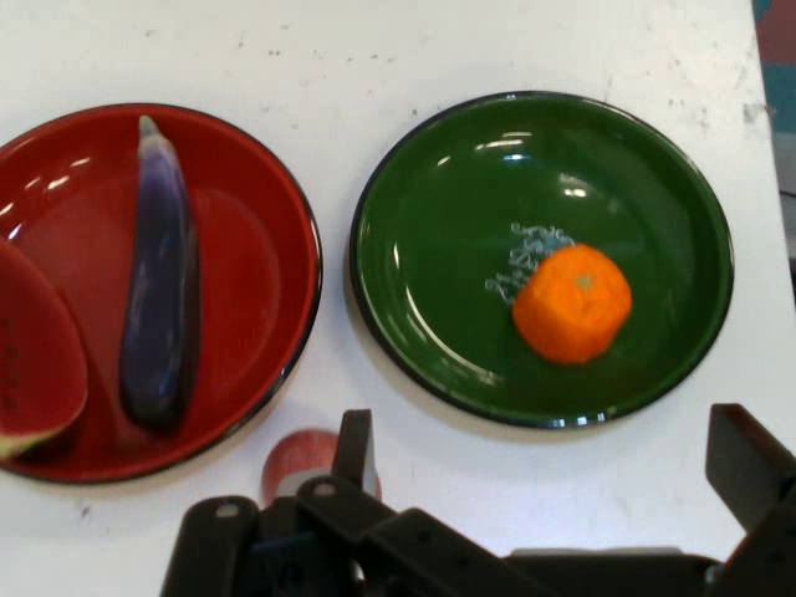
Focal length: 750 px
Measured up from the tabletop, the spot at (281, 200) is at 3 cm.
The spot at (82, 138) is 3 cm above the tabletop.
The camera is 43 cm above the tabletop.
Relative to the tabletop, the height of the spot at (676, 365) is 2 cm.
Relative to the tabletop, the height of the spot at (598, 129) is 2 cm.
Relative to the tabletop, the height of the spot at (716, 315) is 3 cm.
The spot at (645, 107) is 0 cm above the tabletop.
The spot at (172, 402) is 3 cm above the tabletop.
